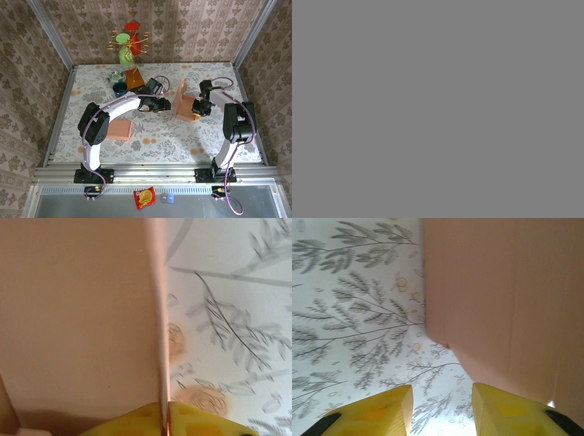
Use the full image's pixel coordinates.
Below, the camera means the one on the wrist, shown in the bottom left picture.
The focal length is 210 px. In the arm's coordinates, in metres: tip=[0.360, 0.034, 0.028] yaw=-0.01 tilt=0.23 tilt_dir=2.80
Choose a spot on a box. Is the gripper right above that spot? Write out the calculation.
Box: pixel (68, 299)
Where the gripper would land: (171, 390)
Error right in the picture ≈ -0.046 m
Error up in the picture ≈ 0.047 m
Picture right, in the arm's axes = (cos(yaw), sin(yaw)) = (cos(-0.01), sin(-0.01)) = (1.000, -0.010)
Picture up, in the arm's axes = (-sin(yaw), cos(yaw)) = (0.010, 1.000)
Move = error right · picture right + error up · picture up = -0.046 · (1.000, -0.010) + 0.047 · (0.010, 1.000) = (-0.046, 0.047) m
Goal = tip + move = (0.360, 0.034) + (-0.046, 0.047) = (0.314, 0.081) m
Length of the move = √((-0.046)² + 0.047²) = 0.066 m
Lined up (within 0.02 m)? 0.066 ≥ 0.02, so no
